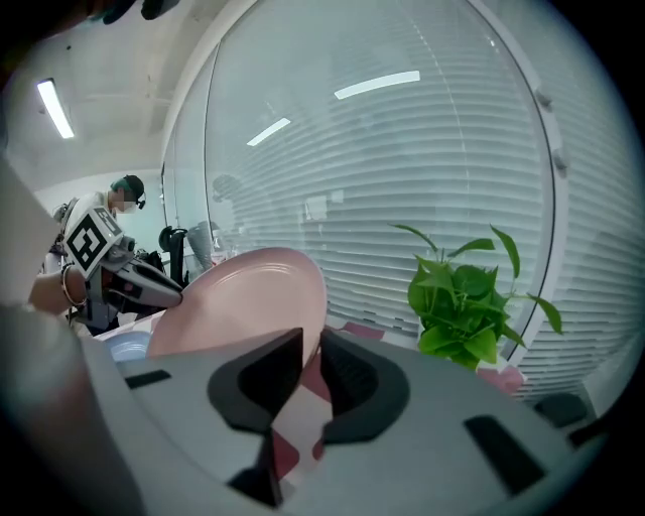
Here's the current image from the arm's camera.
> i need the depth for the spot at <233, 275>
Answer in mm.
226
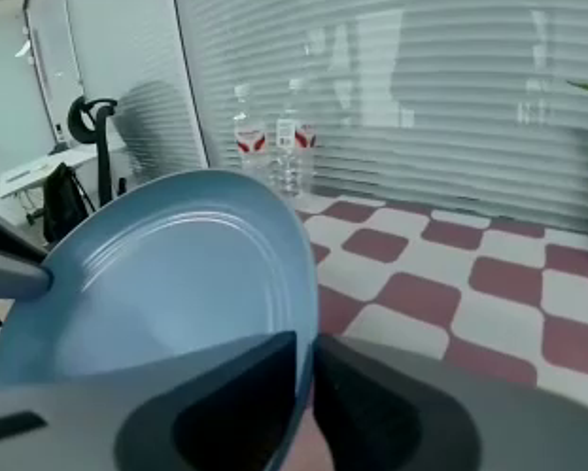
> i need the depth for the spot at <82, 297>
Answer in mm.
205
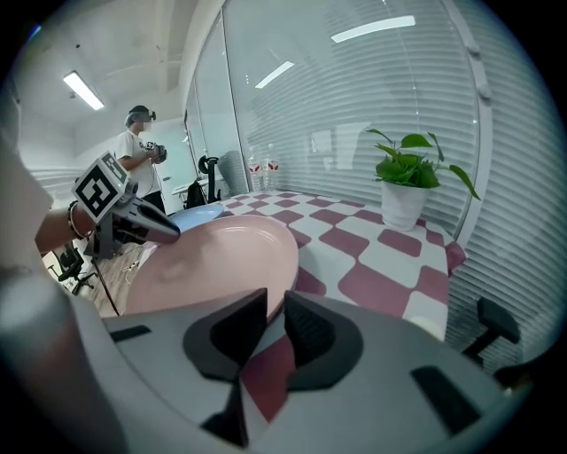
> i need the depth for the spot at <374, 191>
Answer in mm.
362
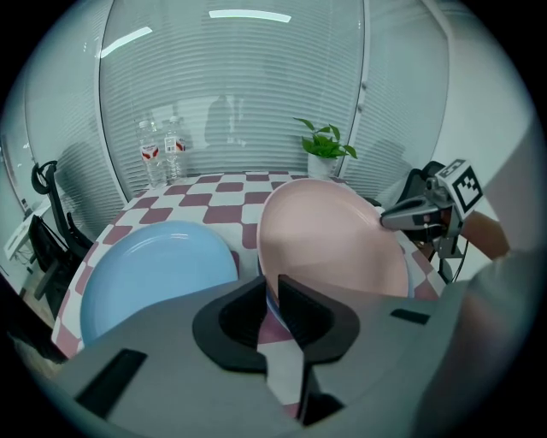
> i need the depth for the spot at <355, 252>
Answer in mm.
178
